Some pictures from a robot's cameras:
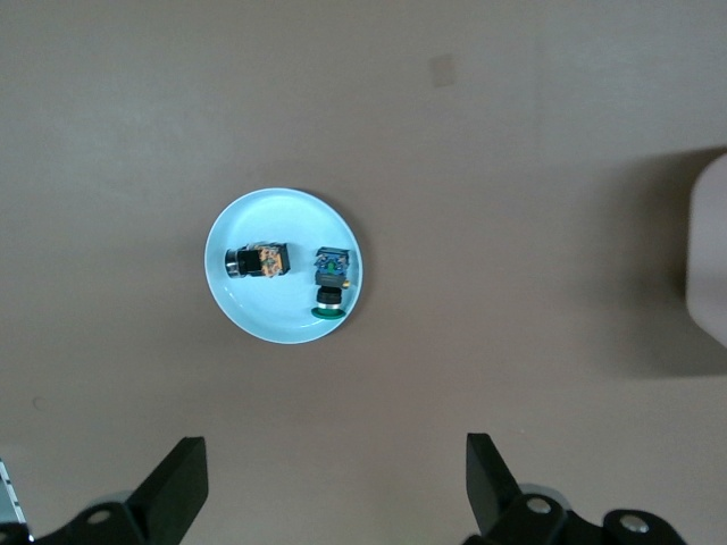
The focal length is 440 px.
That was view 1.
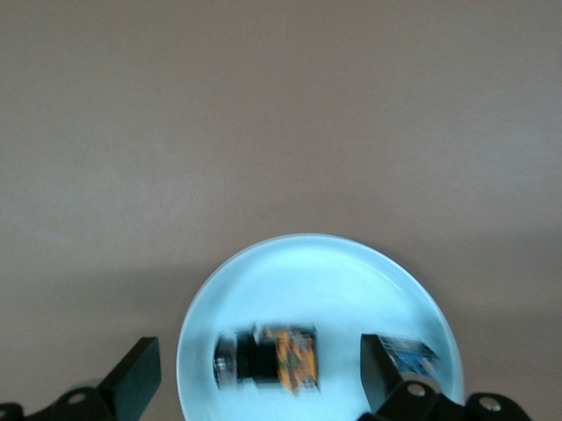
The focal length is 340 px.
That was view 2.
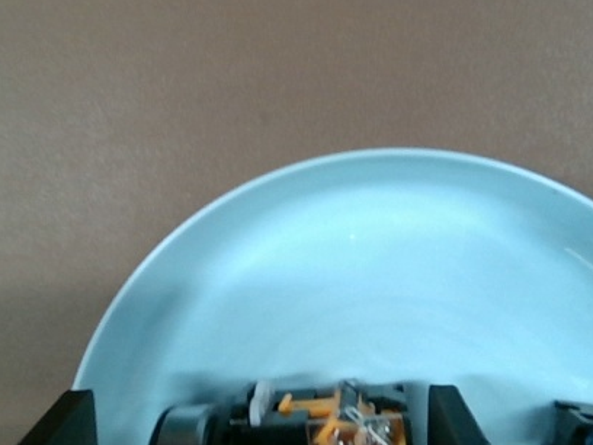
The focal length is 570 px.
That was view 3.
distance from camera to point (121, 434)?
The estimated depth of point (121, 434) from the camera is 16.3 centimetres.
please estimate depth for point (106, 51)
Seen from the camera, point (106, 51) lies at a depth of 17.6 centimetres.
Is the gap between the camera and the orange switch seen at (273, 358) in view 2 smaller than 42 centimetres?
Yes
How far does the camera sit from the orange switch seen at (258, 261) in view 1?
The camera sees the orange switch seen at (258, 261) in view 1 at a depth of 49.4 centimetres.
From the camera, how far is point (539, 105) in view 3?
From the lens, point (539, 105) in view 3 is about 15.6 centimetres away.
